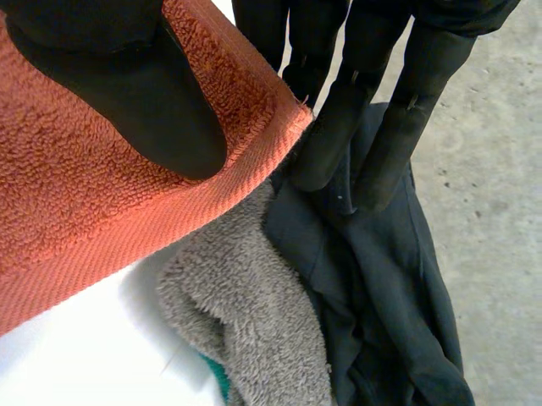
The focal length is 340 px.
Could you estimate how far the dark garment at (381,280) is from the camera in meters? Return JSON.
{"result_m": 0.164}
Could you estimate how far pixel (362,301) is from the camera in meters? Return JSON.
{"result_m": 0.172}
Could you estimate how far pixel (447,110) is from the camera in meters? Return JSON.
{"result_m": 0.513}
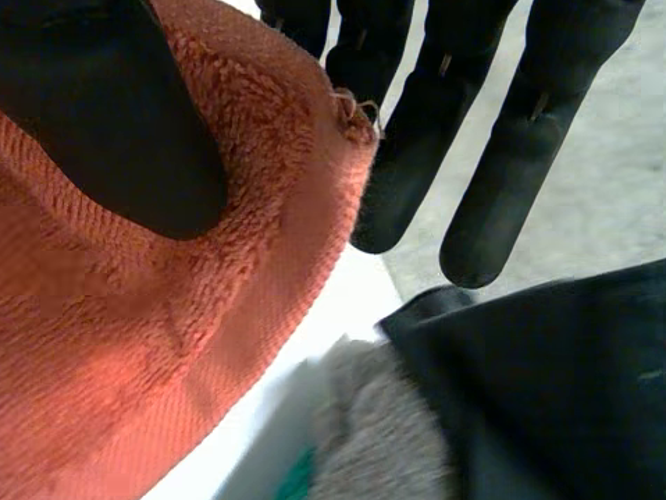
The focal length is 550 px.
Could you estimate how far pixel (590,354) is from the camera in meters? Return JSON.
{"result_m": 0.123}
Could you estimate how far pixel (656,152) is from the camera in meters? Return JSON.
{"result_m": 0.470}
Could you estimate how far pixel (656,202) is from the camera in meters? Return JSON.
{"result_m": 0.480}
